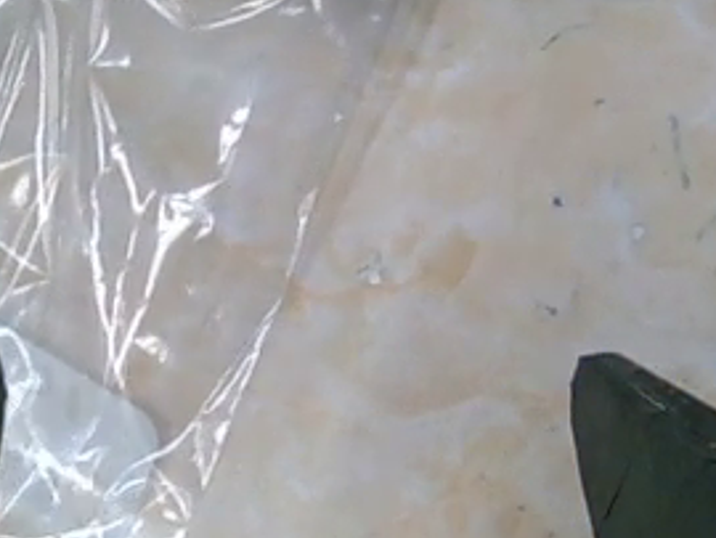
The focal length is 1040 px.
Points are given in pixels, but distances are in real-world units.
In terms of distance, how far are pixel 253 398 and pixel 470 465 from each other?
2.92 inches

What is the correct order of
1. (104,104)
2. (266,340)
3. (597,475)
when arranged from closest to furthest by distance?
(597,475) → (266,340) → (104,104)

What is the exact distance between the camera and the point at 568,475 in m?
0.300

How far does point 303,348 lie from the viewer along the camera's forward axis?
1.105 ft

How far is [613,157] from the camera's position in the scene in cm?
32.2

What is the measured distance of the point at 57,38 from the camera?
40.9 centimetres

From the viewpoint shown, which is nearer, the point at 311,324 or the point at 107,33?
the point at 311,324

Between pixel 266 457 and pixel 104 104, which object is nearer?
pixel 266 457

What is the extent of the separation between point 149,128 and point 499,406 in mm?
166

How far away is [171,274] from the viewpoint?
0.360m

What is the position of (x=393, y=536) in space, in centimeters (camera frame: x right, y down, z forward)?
(1.0, 7.9, 31.0)

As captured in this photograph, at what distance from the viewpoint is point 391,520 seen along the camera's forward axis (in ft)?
1.024

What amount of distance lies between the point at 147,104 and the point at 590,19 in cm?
16.3

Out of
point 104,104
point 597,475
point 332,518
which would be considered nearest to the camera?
point 597,475

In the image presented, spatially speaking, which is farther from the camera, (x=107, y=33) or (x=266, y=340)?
(x=107, y=33)

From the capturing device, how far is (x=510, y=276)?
322 millimetres

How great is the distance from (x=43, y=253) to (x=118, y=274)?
3.4cm

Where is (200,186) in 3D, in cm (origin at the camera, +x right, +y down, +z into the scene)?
(-5.6, -2.9, 36.7)

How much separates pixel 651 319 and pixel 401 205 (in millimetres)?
86

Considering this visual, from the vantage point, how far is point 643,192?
316 millimetres

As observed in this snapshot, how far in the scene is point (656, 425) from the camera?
11.8 cm

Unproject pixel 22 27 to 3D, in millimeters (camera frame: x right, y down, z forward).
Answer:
(-138, -99, 416)

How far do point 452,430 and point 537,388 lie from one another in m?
0.028
